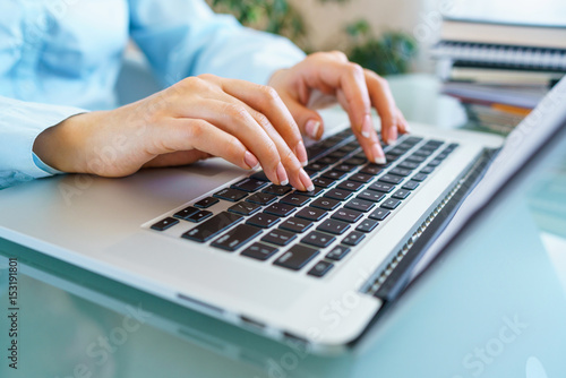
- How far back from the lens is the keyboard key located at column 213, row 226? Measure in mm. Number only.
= 451
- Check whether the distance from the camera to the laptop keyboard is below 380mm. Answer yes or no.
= no
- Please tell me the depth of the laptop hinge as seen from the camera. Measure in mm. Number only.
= 459
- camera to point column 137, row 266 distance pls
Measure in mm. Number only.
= 409
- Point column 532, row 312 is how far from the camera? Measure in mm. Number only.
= 463
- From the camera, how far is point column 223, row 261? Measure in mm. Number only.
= 413
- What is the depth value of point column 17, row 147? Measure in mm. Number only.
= 531
